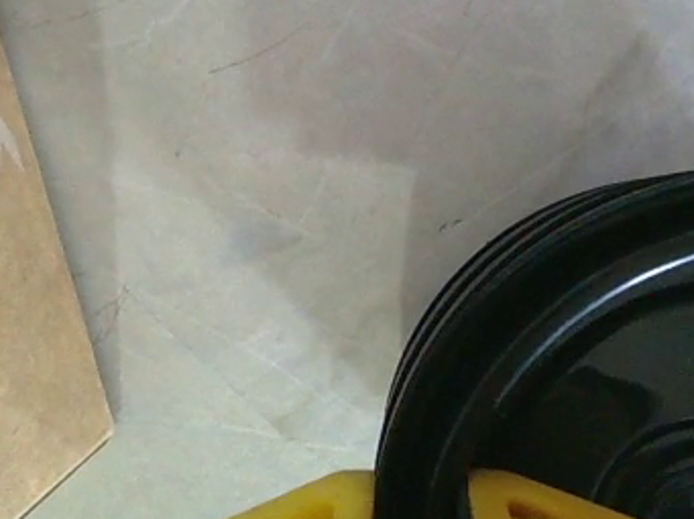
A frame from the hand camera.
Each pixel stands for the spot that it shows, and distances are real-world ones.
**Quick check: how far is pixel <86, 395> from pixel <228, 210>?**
1.6 inches

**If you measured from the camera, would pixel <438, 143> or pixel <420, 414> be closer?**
pixel <420, 414>

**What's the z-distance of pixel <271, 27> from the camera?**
5.4 inches

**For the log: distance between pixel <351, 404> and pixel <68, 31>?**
3.3 inches

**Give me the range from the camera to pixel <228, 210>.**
5.7 inches

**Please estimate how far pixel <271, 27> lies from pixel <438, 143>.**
1.4 inches

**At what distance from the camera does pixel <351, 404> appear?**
5.9 inches

